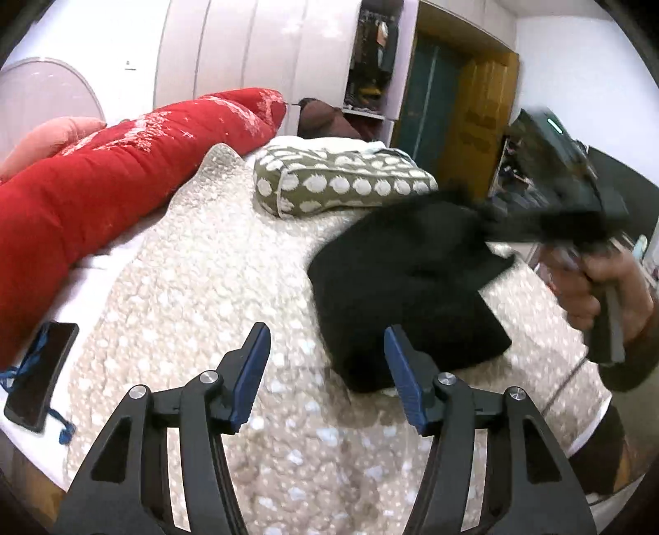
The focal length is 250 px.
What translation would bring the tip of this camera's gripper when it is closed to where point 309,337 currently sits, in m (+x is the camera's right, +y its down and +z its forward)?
(-0.016, 0.033, 0.117)

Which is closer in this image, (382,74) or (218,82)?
(218,82)

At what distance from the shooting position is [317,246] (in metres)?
0.393

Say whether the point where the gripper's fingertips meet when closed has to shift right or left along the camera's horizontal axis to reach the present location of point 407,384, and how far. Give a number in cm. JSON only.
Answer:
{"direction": "right", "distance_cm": 3.0}

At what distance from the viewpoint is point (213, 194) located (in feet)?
1.642

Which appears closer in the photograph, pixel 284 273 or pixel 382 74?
pixel 284 273

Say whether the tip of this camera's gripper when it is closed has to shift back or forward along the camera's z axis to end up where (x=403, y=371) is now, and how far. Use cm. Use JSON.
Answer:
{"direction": "back", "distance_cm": 4.3}

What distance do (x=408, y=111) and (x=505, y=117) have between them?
1279 millimetres

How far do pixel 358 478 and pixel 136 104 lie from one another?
2.446 metres

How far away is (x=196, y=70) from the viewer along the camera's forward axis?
141.7cm

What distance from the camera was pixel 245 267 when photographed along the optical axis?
0.325m

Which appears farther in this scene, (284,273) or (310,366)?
(284,273)

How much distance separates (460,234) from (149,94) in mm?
2475

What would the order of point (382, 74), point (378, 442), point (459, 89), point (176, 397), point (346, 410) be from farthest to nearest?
point (459, 89), point (382, 74), point (346, 410), point (378, 442), point (176, 397)

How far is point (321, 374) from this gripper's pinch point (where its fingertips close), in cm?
10.2

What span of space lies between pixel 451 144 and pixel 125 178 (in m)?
3.530

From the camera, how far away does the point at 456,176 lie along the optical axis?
2781 mm

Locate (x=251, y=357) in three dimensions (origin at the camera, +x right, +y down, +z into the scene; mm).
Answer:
(-29, 34, 92)

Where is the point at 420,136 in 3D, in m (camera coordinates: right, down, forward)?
(1.258, -1.772, 2.886)

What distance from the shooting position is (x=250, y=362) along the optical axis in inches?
3.52

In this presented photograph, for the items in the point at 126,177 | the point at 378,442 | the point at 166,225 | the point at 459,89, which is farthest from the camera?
the point at 459,89

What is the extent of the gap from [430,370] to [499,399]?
0.030 meters

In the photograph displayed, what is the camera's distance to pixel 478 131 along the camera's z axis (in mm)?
2207

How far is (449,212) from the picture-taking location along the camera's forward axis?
0.555ft

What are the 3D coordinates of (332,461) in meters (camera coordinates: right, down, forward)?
(0.004, 0.142, 0.149)

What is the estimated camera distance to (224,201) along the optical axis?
0.496 metres

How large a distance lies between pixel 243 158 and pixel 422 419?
953 mm
